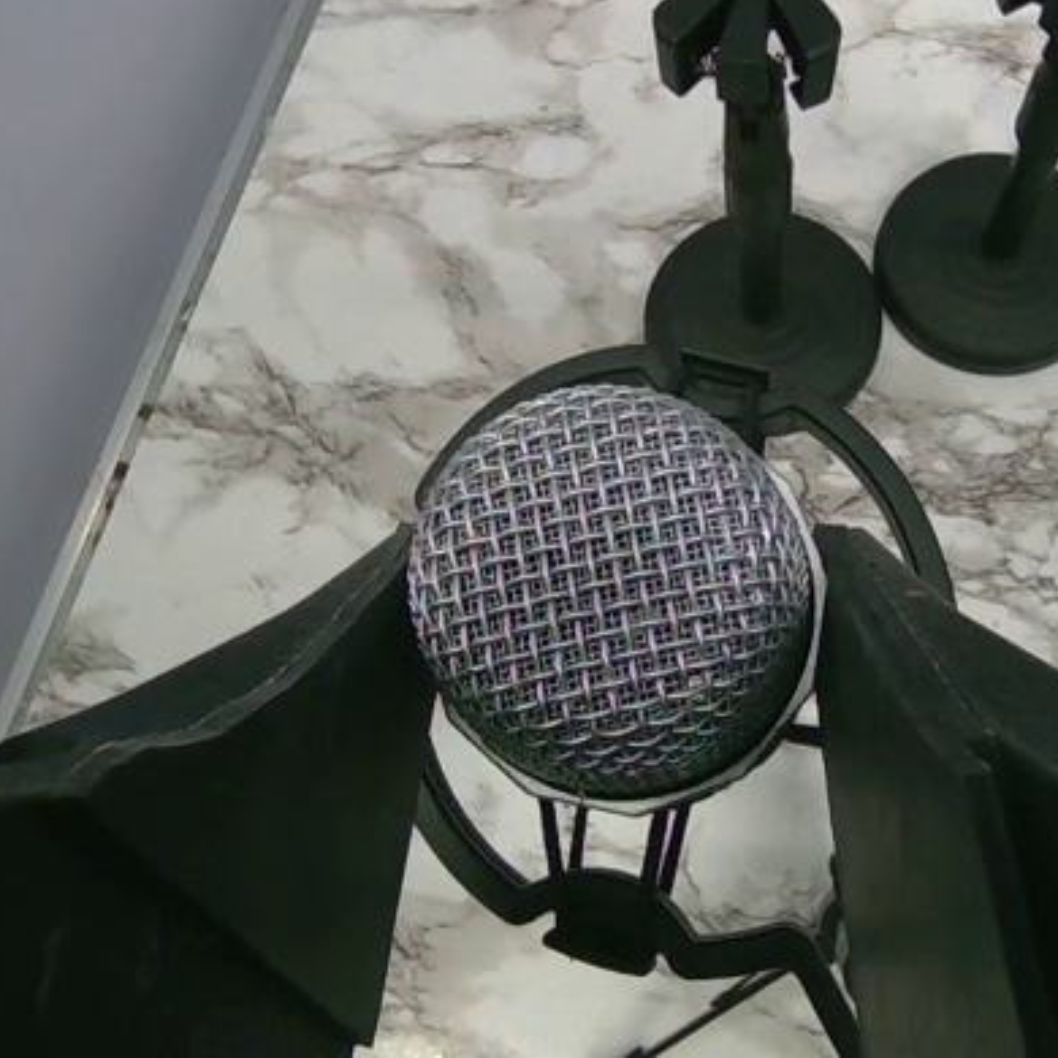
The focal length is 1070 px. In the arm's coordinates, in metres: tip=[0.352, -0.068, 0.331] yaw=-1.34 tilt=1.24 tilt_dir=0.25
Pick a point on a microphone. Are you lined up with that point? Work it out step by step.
Microphone: pixel (614, 571)
Spot straight below the gripper: (640, 553)
Gap right in the image ≈ 0.000 m
Gap up in the image ≈ -0.008 m
Image right, in the arm's axes = (cos(yaw), sin(yaw)) = (cos(-1.34), sin(-1.34)) = (0.229, -0.973)
Image up, in the arm's axes = (-sin(yaw), cos(yaw)) = (0.973, 0.229)
Move = gap right × image right + gap up × image up = 0.000 × (0.229, -0.973) + (-0.008) × (0.973, 0.229) = (-0.008, -0.002) m
Goal = tip + move = (0.352, -0.068) + (-0.008, -0.002) = (0.344, -0.070) m
Distance to move = √((-0.008)² + (-0.002)²) = 0.008 m
Lined up (within 0.02 m)? 0.008 < 0.02, so yes
